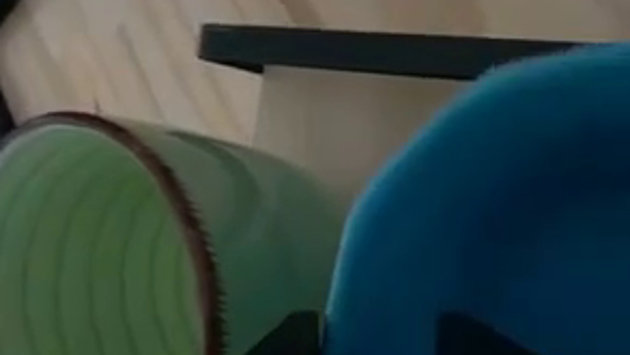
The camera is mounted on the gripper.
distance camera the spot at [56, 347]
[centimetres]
Around 16.9 centimetres.

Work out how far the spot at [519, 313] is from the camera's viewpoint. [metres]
Around 0.135 metres.

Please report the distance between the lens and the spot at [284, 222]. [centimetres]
Around 14.8 centimetres.

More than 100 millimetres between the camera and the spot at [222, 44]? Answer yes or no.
Yes.

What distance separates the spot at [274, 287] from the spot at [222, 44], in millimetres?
Around 105 millimetres.

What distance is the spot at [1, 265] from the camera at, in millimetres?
Around 168 millimetres.

